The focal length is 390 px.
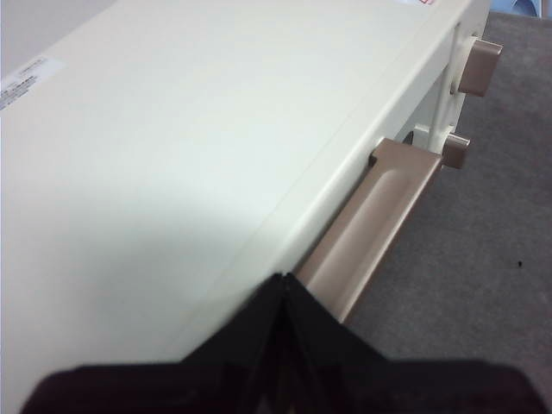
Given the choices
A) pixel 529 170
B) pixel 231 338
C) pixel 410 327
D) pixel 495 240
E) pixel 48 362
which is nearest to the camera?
pixel 231 338

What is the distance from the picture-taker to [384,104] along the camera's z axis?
16.8 centimetres

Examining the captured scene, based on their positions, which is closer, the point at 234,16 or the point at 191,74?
the point at 191,74

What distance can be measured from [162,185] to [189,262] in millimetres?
39

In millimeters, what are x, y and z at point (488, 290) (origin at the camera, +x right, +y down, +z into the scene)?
(166, 66, 316)

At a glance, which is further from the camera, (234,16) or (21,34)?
(21,34)

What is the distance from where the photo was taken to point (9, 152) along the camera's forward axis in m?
0.18

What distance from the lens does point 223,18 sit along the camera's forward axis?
0.713 ft

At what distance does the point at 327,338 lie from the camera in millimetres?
87

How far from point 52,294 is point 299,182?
0.10m

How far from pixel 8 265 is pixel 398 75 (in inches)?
6.99

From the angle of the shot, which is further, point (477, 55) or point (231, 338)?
point (477, 55)

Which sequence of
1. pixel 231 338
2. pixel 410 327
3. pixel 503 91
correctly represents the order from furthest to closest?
pixel 503 91 > pixel 410 327 > pixel 231 338

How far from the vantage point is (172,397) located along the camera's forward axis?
0.172 feet

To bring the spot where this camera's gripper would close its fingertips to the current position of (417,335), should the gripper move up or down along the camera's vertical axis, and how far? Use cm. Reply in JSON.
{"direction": "down", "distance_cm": 6.9}

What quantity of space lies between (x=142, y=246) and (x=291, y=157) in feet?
0.22

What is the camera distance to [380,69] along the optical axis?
180 mm

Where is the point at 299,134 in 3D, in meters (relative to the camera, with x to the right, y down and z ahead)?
(0.007, -0.031, 0.164)

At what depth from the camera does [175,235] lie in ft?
0.48

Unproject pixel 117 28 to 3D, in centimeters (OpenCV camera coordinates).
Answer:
(-9.5, -10.4, 22.8)

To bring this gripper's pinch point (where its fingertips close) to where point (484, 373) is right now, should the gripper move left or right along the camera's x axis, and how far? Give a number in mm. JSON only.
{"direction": "right", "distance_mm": 27}

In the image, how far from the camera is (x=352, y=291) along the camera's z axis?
0.451 ft

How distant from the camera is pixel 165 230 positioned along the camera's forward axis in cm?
14.8

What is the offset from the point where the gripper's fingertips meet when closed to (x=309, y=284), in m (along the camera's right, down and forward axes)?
(0.009, -0.002, 0.018)

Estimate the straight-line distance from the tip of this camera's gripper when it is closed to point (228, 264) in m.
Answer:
0.03

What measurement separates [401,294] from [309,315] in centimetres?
24.8

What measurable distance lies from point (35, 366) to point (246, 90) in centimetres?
13.6
